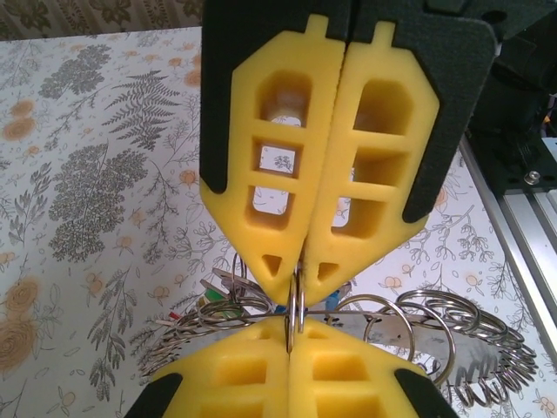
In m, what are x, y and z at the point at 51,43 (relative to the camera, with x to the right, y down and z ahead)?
(-0.368, -0.265, 0.538)

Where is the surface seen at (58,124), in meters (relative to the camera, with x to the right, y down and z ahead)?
(-0.287, -0.110, 0.432)

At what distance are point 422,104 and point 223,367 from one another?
2.68 inches

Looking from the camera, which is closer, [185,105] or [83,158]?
[83,158]

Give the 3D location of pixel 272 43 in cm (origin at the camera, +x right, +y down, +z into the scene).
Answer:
(-0.2, -3.1, 6.3)

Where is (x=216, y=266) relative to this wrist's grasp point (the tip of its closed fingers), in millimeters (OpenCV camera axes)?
(-61, 18, 216)

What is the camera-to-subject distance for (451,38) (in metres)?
0.062

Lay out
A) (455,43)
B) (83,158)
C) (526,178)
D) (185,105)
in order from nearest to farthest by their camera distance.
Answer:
(455,43) → (526,178) → (83,158) → (185,105)

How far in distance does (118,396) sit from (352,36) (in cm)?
29.3

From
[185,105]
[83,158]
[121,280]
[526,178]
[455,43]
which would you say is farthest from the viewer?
[185,105]

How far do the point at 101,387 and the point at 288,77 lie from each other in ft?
0.948

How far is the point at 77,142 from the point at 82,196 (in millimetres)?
88

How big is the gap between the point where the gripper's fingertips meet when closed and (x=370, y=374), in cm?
3.4

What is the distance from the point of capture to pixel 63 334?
0.930ft

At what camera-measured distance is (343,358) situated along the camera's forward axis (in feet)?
0.235

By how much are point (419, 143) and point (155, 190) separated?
33.6 cm

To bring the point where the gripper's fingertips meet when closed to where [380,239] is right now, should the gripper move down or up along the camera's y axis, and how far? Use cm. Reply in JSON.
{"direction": "up", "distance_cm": 2.7}

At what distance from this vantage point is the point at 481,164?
354 millimetres

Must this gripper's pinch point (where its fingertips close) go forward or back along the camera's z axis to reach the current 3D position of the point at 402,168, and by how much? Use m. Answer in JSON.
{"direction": "back", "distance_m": 0.021}

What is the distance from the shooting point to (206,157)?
7.3 cm

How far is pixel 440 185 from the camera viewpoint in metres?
0.073

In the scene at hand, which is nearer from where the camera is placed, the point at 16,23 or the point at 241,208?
the point at 241,208

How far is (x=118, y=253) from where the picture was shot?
0.323 m

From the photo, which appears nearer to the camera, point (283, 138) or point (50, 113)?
point (283, 138)

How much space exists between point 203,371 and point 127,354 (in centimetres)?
24.9

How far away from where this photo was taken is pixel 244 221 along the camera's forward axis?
7.9 cm

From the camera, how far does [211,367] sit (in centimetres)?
6.8
